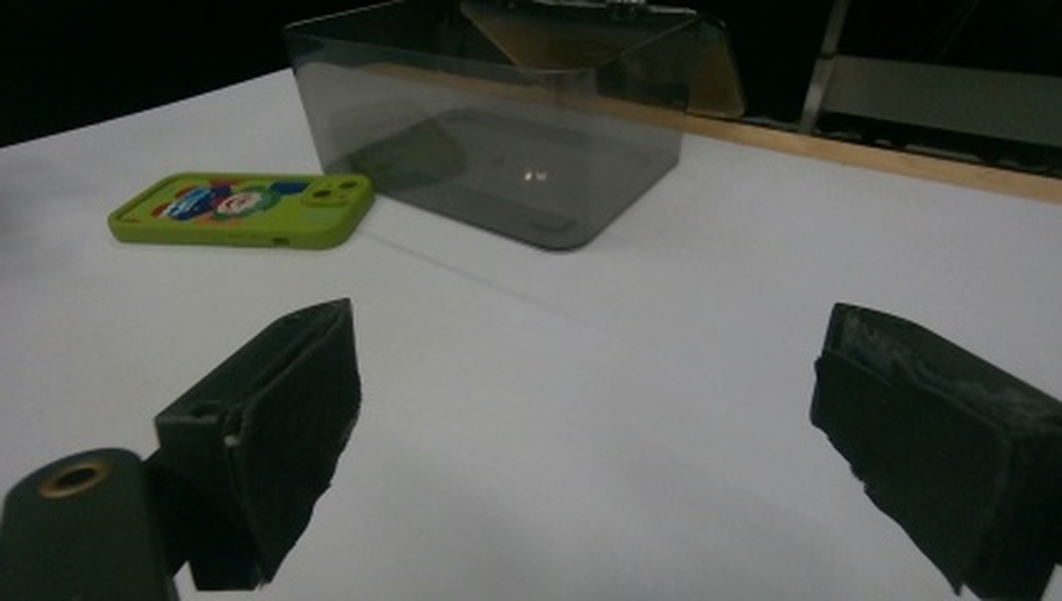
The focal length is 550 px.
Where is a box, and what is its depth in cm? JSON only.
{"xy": [499, 106], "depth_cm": 27.2}
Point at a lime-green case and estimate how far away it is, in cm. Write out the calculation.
Position in the image: (226, 209)
Opposite edges: (121, 207), (367, 212)
Size in pixels = √((367 − 121)² + (212 − 207)²) = 246 px
Real size ≈ 15.7 cm
Depth = focal length × real size ÷ size in pixels = 550 × 15.7 ÷ 246 = 35.1 cm
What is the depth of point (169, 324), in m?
0.268
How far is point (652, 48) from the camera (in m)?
0.295
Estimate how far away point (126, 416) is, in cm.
22.1
